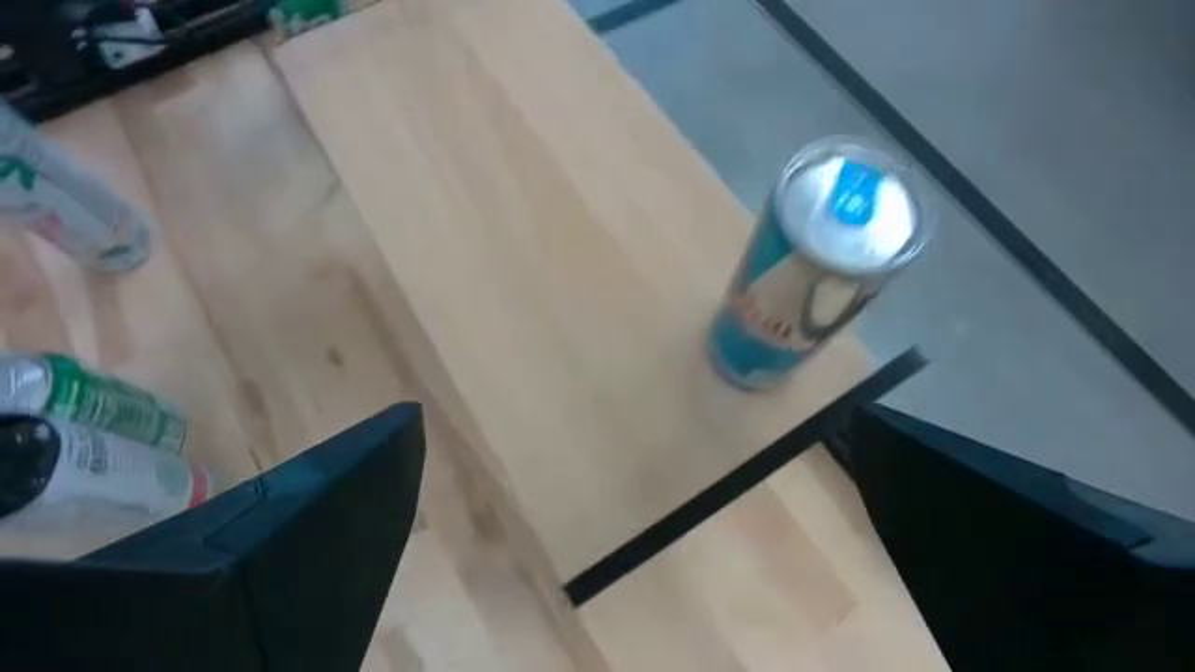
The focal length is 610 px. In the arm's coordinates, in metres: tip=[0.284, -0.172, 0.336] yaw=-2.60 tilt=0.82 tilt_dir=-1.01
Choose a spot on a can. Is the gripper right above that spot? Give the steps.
Can: at (841, 234)
Going straight down, the gripper lands at: (628, 557)
Error right in the image ≈ 0.068 m
Error up in the image ≈ 0.084 m
Image right, in the arm's axes = (cos(yaw), sin(yaw)) = (cos(-2.60), sin(-2.60)) = (-0.857, -0.516)
Image up, in the arm's axes = (-sin(yaw), cos(yaw)) = (0.516, -0.857)
Move = error right × image right + error up × image up = 0.068 × (-0.857, -0.516) + 0.084 × (0.516, -0.857) = (-0.015, -0.107) m
Goal = tip + move = (0.284, -0.172) + (-0.015, -0.107) = (0.269, -0.279) m
Distance to move = √((-0.015)² + (-0.107)²) = 0.108 m
Lined up (within 0.02 m)? 0.108 ≥ 0.02, so no
